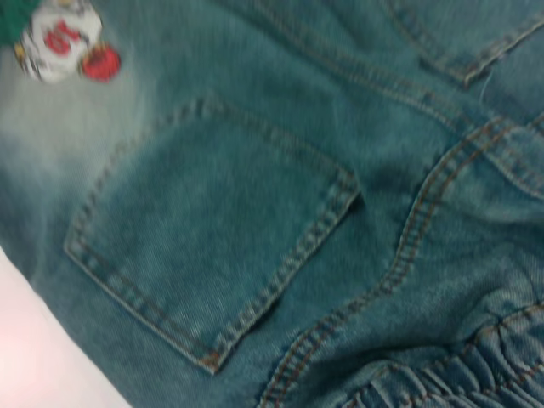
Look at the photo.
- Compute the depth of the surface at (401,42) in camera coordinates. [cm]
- 27.7cm.
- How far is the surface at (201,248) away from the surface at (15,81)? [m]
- 0.185m.
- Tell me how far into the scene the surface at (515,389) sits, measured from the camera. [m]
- 0.214m.
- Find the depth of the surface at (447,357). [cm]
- 22.7cm.
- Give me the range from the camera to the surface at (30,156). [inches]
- 12.6in.
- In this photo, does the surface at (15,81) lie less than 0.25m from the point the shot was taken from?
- No.
